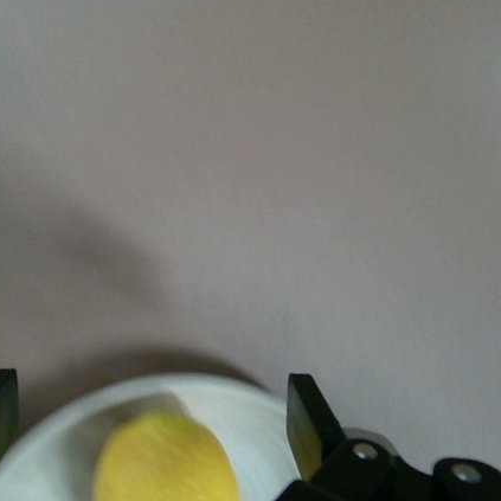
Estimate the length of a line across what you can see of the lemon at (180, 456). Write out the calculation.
Actual span: about 5.3 cm
Opposite edges: (100, 456), (226, 456)
Apparent span = 226 - 100 = 126 px
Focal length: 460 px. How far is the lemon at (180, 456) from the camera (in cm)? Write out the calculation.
Depth = focal length * actual span / apparent span = 460 * 5.3 / 126 = 19.3 cm
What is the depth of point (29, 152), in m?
0.215
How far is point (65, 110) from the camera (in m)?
0.217
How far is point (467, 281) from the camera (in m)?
0.269
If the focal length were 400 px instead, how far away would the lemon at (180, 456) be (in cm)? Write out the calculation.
Depth = focal length * actual span / apparent span = 400 * 5.3 / 126 = 16.8 cm
